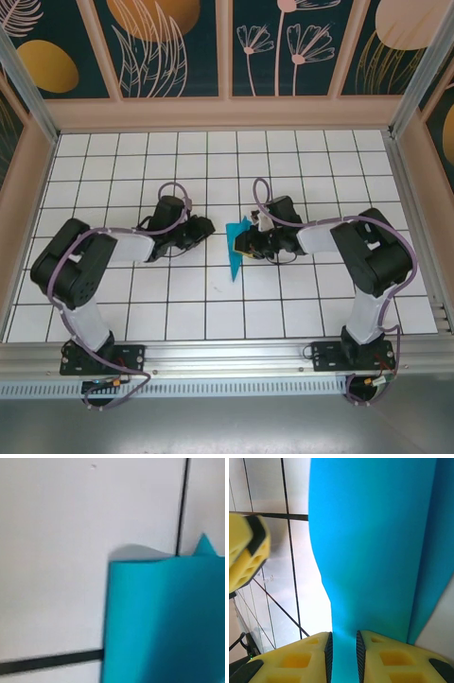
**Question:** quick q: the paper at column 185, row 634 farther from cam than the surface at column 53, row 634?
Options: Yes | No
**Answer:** Yes

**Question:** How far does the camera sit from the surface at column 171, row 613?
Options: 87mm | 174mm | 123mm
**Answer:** 174mm

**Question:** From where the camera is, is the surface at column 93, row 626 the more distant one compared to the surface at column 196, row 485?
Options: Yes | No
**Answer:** No

